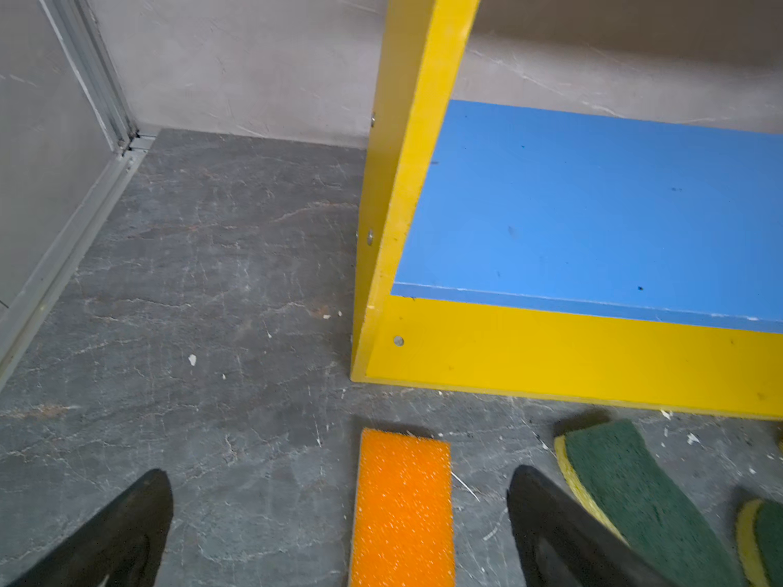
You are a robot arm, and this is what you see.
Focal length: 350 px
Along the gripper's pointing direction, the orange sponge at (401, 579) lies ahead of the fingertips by 61 mm.
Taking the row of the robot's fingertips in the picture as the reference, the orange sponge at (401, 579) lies below it.
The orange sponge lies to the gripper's right.
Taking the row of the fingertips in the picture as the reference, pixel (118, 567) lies below it.
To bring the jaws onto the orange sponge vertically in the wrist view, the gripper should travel 167 mm down.
